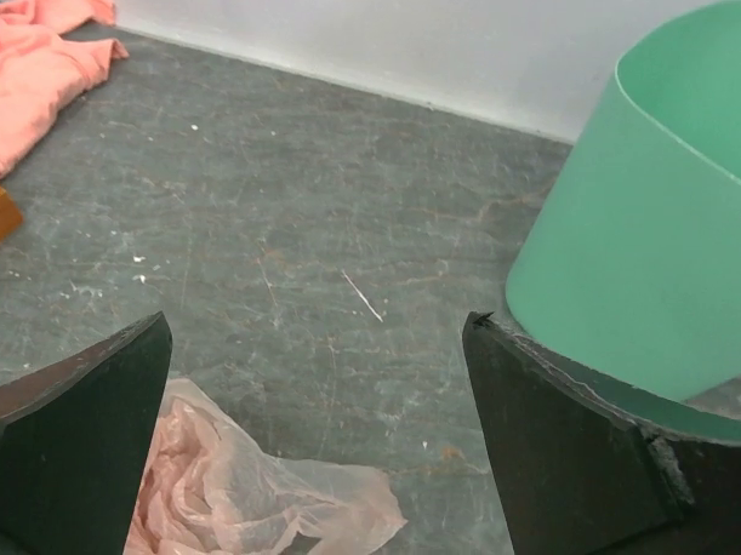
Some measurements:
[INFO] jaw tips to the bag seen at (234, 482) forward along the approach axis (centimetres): 2.3
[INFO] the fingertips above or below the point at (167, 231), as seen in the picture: below
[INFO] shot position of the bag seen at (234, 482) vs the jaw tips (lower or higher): lower
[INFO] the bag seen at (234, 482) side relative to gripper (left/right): left
